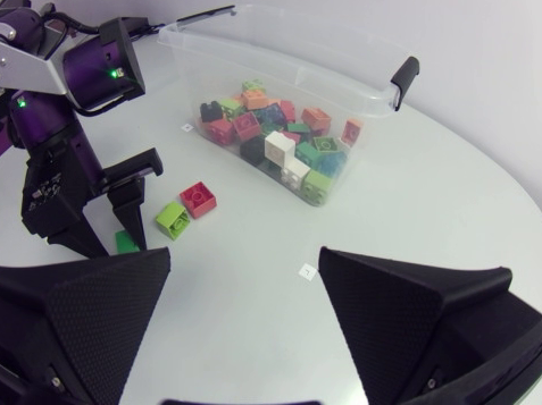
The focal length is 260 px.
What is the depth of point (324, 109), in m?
0.202
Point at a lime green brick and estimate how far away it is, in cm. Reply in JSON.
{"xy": [317, 183], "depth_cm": 28.1}
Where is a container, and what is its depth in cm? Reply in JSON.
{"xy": [294, 77], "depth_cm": 18.4}
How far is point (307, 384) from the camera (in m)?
0.188
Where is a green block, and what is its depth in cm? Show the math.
Location: (173, 219)
Endpoints: (162, 231), (184, 208)
Size in the image = sqrt((184 - 162)^2 + (231 - 208)^2) = 32 px
Actual size: about 3.6 cm
Depth = focal length * actual size / size in the image = 260 * 3.6 / 32 = 29.2 cm
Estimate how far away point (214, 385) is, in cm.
19.0
